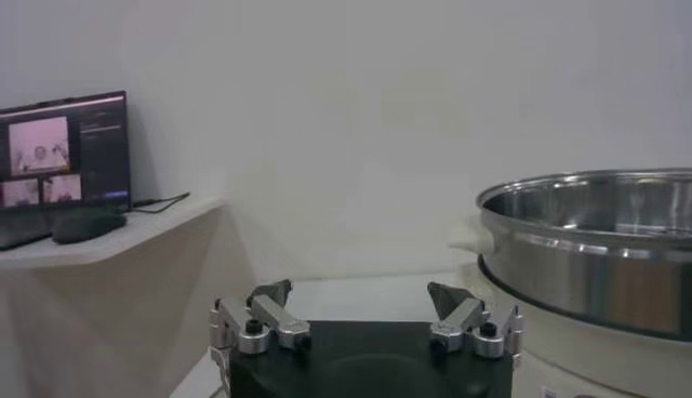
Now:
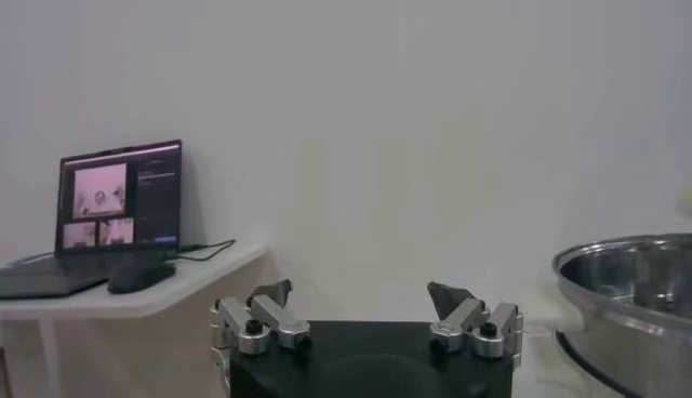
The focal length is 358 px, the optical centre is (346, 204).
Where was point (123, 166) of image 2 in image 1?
[63, 119]
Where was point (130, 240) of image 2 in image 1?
[78, 196]
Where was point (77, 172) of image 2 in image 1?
[11, 126]
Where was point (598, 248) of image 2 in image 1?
[519, 186]
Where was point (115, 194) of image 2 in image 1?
[56, 149]
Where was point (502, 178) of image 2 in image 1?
[448, 127]
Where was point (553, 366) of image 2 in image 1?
[472, 286]
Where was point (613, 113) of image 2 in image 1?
[551, 62]
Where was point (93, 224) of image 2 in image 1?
[35, 181]
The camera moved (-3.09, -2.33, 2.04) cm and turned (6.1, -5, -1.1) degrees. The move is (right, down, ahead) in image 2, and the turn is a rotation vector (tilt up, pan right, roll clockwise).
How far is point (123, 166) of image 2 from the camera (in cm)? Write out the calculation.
Match in image 1: (63, 119)
Lens distortion: small
Corrected for the turn = (63, 119) rotated by (-6.1, 5, 1.1) degrees = (116, 158)
Parallax in y = 158 - 166 = -8 px, too small to triangulate
Depth ≈ 84.4 cm
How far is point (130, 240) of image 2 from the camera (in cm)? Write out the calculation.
Match in image 1: (78, 196)
Lens distortion: small
Corrected for the turn = (78, 196) rotated by (-6.1, 5, 1.1) degrees = (123, 229)
Parallax in y = 229 - 240 = -11 px
Pixels from centre = 229 - 204 = 25 px
Depth = (focal length × move down - pixels from centre × move ahead) / parallax = (358 × (-2.33) - 25 × 2.04) / (-11) = (-834.14 - 51) / (-11) = -885.14 / (-11) = 80.5 cm
